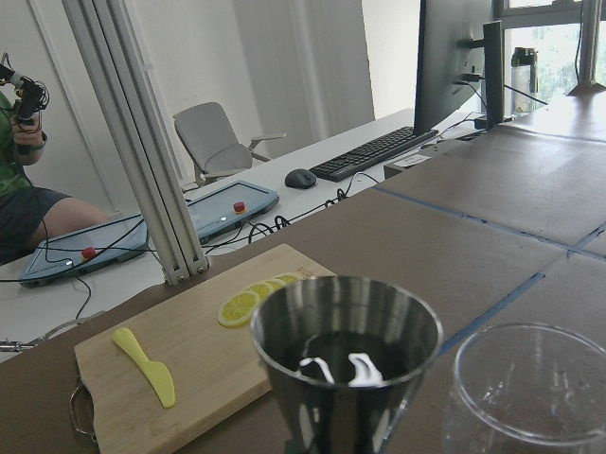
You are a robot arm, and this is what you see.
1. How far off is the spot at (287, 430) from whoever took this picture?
16.1 in.
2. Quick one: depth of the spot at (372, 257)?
25.4 in.
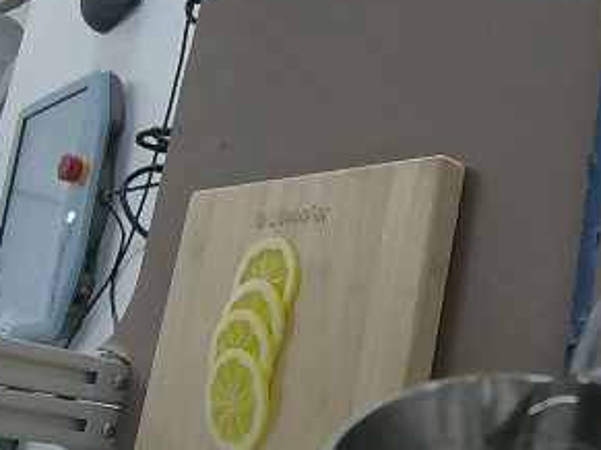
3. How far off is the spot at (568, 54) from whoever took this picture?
17.6 in.
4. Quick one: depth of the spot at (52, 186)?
43.2 in.
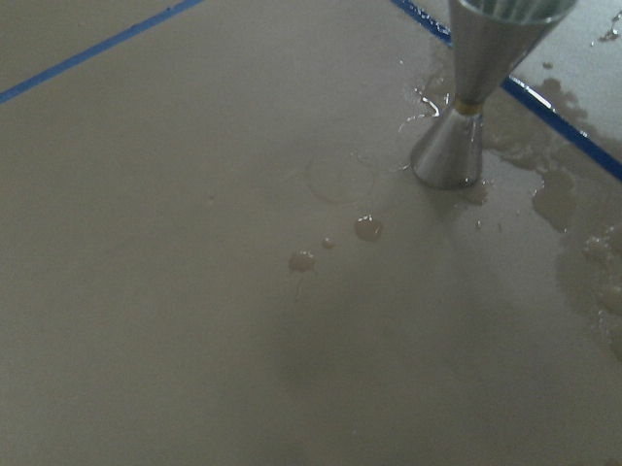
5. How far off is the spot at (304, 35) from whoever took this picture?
12.5 in.
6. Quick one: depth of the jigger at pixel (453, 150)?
9.5 in.
